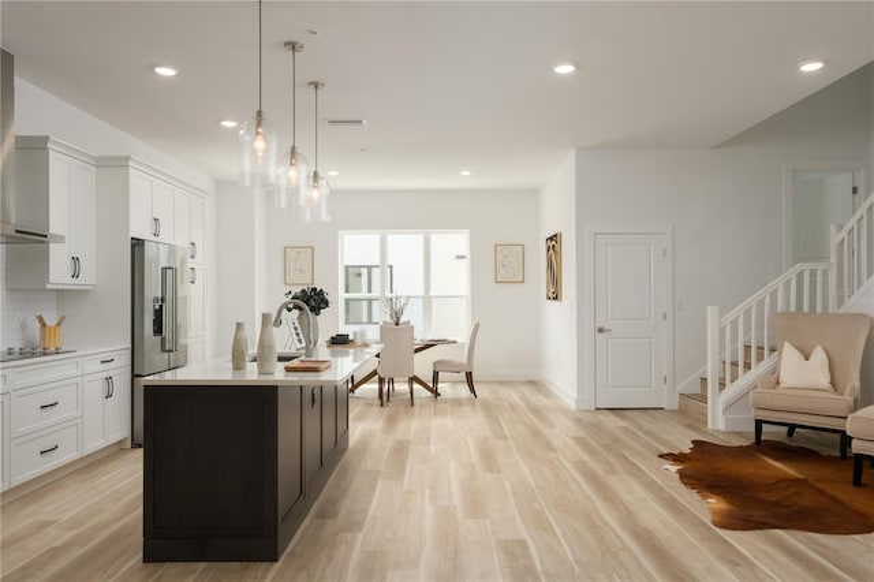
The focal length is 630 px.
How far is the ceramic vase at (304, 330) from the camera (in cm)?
407.0
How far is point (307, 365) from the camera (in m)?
3.18
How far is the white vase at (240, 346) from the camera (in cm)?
321.9
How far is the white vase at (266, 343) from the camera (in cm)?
307.4
